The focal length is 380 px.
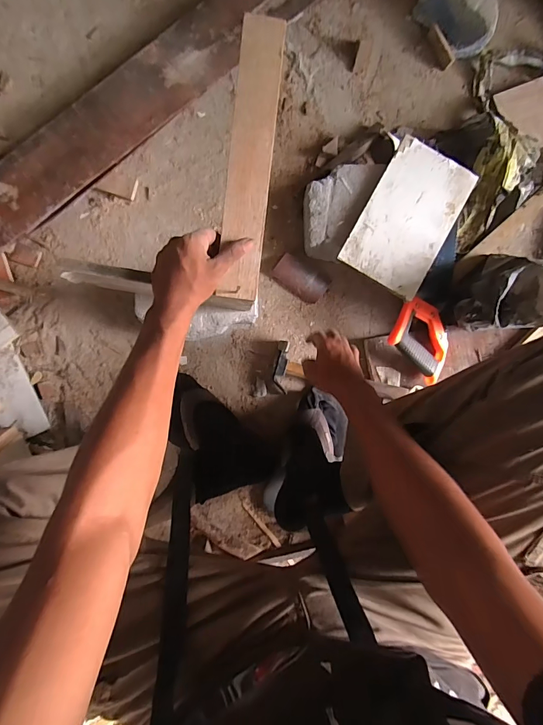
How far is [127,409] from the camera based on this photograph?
0.352 meters

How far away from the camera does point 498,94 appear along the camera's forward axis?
721mm

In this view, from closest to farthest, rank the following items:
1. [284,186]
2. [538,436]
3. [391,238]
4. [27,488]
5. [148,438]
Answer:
[148,438] → [538,436] → [27,488] → [391,238] → [284,186]

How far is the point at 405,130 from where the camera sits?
72.0cm

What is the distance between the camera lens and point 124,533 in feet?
0.975

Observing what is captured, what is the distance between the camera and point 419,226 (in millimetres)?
642

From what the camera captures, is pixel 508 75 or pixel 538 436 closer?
pixel 538 436

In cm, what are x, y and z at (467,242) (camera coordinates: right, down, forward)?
(38.1, -23.3, 72.5)

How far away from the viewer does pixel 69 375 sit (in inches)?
27.27

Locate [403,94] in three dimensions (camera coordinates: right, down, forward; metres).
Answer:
(0.254, -0.518, 0.715)

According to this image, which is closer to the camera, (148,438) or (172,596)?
(148,438)

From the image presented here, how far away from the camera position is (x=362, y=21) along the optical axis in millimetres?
706

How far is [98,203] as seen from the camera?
26.85 inches

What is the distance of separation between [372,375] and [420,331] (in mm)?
123

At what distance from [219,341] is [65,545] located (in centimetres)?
47.5

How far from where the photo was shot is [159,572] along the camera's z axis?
41.1 cm

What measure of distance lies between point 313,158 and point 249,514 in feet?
2.221

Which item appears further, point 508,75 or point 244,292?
point 508,75

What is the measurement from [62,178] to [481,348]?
0.802 metres

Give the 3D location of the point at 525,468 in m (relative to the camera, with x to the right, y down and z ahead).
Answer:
(0.255, 0.105, 0.381)

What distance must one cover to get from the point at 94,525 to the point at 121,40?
2.734 feet

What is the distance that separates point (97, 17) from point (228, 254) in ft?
1.982

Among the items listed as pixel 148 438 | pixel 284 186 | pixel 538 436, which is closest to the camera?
pixel 148 438
